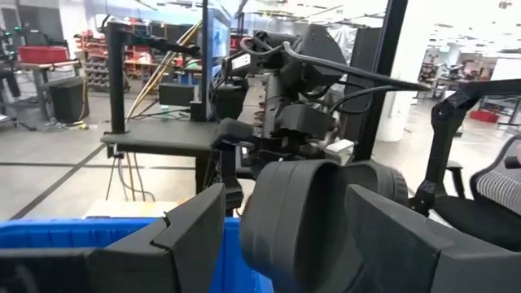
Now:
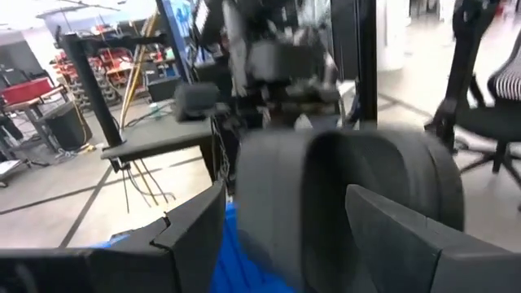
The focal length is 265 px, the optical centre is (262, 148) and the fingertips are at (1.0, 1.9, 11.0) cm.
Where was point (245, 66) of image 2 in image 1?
[275, 118]
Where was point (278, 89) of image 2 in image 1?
[295, 142]
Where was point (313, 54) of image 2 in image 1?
[328, 123]
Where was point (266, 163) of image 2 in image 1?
[280, 183]
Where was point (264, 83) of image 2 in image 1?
[286, 135]
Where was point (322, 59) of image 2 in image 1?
[333, 126]
